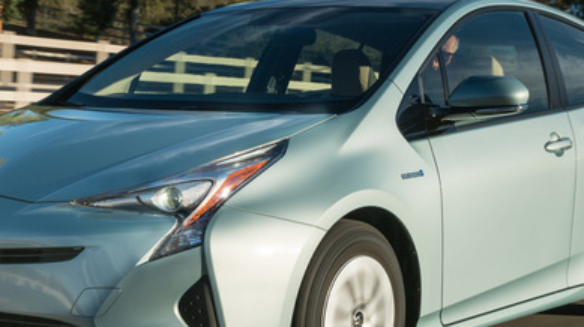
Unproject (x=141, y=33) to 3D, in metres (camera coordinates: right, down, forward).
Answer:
(-7.74, -6.69, 65.03)

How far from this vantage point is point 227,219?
4.16m

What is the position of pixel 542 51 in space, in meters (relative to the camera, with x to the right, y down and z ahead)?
(1.22, -0.54, 6.21)

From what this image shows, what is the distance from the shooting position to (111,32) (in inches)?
2705

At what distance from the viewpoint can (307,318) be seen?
14.5 feet

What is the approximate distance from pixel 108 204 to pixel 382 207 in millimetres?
1095

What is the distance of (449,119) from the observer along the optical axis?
207 inches

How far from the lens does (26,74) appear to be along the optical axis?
1636cm

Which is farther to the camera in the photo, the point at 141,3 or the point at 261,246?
the point at 141,3

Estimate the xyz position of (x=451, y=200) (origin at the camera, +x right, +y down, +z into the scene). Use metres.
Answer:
(0.64, 0.15, 5.10)

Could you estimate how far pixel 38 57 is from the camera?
1991 inches

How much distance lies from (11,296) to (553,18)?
11.4 ft

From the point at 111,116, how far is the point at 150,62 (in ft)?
2.91

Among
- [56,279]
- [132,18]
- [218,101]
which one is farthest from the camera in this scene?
[132,18]

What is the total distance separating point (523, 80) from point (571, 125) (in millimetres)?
334

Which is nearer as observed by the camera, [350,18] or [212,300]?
[212,300]

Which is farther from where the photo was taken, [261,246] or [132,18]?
[132,18]

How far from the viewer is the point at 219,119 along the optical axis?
15.8ft

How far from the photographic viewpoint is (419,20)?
5.56 metres

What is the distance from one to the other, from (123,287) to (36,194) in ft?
1.53

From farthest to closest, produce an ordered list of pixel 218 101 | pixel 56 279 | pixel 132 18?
1. pixel 132 18
2. pixel 218 101
3. pixel 56 279

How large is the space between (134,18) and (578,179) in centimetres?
6378

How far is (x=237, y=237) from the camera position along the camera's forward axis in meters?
4.16
